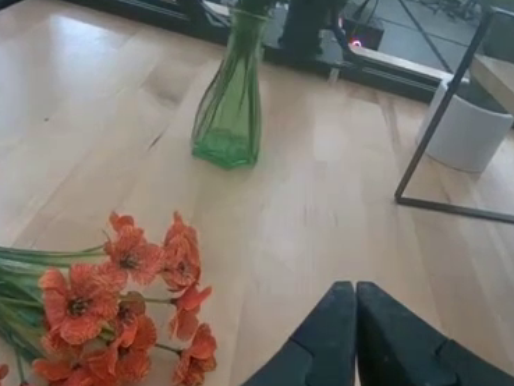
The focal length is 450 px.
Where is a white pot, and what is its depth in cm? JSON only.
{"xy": [472, 128], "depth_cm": 49.7}
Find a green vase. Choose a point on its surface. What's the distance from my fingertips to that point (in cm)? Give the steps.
Where the fingertips would meet: at (362, 309), depth ≈ 10.9 cm
Green vase: at (227, 116), depth ≈ 38.6 cm
Ahead = object depth - fingertip depth = 38.6 - 10.9 = 27.7 cm
Right of the fingertips ≈ -8.8 cm
Down from the fingertips ≈ -11.7 cm
Distance = sqrt(ahead^2 + right^2 + down^2) = sqrt(27.7^2 + (-8.8)^2 + (-11.7)^2) = 31.3 cm
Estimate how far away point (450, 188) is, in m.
0.49
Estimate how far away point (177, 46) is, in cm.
57.4
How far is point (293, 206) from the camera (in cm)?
38.2
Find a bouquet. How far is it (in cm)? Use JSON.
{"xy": [55, 301], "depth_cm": 19.5}
